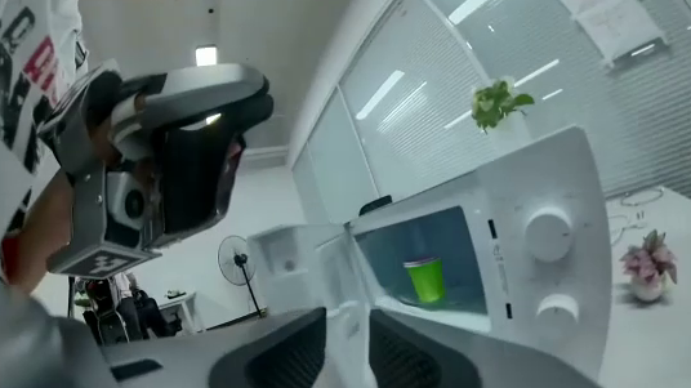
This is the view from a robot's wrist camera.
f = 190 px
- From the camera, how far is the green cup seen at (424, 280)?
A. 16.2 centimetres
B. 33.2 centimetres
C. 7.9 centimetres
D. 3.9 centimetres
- B. 33.2 centimetres
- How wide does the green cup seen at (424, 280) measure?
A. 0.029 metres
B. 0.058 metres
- B. 0.058 metres
